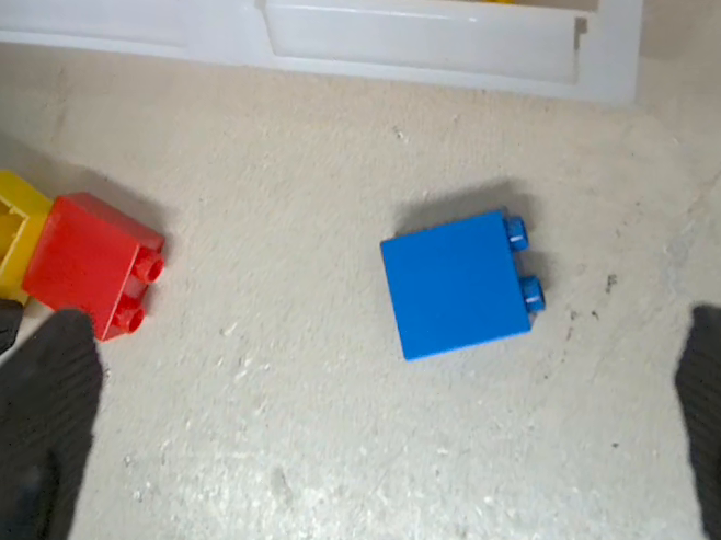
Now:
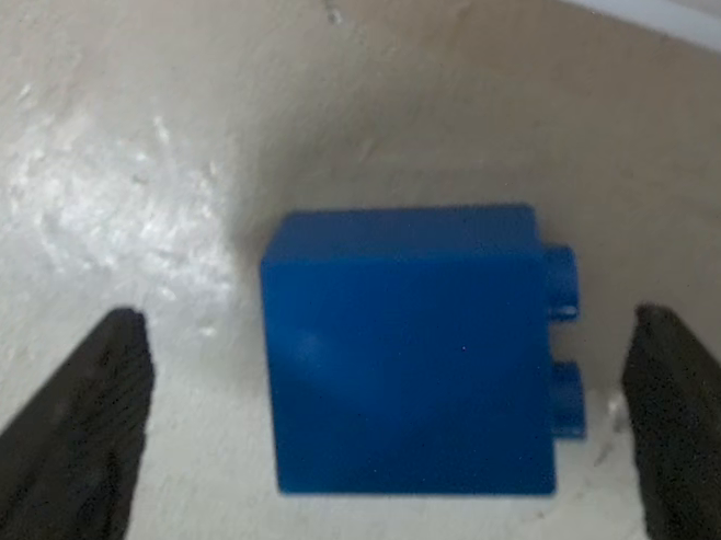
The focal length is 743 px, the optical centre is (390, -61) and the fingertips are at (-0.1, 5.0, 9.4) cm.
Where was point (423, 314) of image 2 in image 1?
[455, 253]
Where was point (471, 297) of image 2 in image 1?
[474, 240]
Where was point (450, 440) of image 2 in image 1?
[479, 316]
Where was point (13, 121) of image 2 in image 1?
[262, 219]
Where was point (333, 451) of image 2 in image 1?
[427, 336]
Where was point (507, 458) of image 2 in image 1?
[508, 321]
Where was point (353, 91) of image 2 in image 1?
[413, 169]
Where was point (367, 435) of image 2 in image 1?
[442, 325]
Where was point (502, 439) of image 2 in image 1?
[504, 313]
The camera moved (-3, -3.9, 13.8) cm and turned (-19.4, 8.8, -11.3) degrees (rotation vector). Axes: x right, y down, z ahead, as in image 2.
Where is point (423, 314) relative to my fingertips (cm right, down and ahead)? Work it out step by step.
In image 1: (455, 253)
Lens distortion: small
Corrected for the turn = (455, 253) rotated by (19.4, -8.8, 11.3) degrees = (305, -19)
Shift in y = -19 - 314 = -333 px
Pixels from centre = -19 - (-61) = 42 px
Depth = (focal length × move down - pixels from centre × move ahead) / shift = (743 × (-3.9) - 42 × 13.8) / (-333) = (-2897.7 - 579.6) / (-333) = -3477.3 / (-333) = 10.4 cm
Right of the camera ≈ 0.5 cm
Down from the camera ≈ 5.0 cm
From the fingertips = (right, down, depth) - fingertips = (0.5, 5.0, 10.4) - (-0.1, 5.0, 9.4) = (0.6, 0.0, 1.0) cm
If I closed now, would that point be between the fingertips? maybe
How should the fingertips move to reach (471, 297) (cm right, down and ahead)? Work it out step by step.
In image 1: (474, 240)
Lens distortion: small
Corrected for the turn = (474, 240) rotated by (19.4, -8.8, 11.3) degrees = (325, -27)
Shift in y = -27 - 297 = -324 px
Pixels from centre = -27 - (-61) = 34 px
Depth = (focal length × move down - pixels from centre × move ahead) / shift = (743 × (-3.9) - 34 × 13.8) / (-324) = (-2897.7 - 469.2) / (-324) = -3366.9 / (-324) = 10.4 cm
Right of the camera ≈ 1.1 cm
Down from the camera ≈ 4.7 cm
From the fingertips = (right, down, depth) - fingertips = (1.1, 4.7, 10.4) - (-0.1, 5.0, 9.4) = (1.2, -0.3, 1.0) cm
If I closed now, would that point be between the fingertips? maybe
